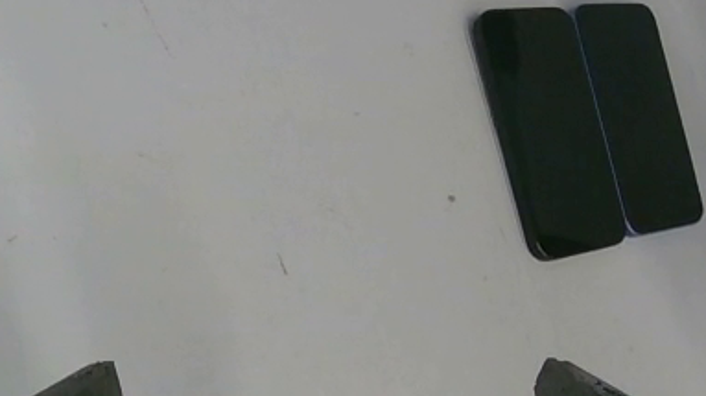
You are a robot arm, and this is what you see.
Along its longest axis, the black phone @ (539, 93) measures 0.146 m.
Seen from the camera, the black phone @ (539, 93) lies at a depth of 0.414 m.
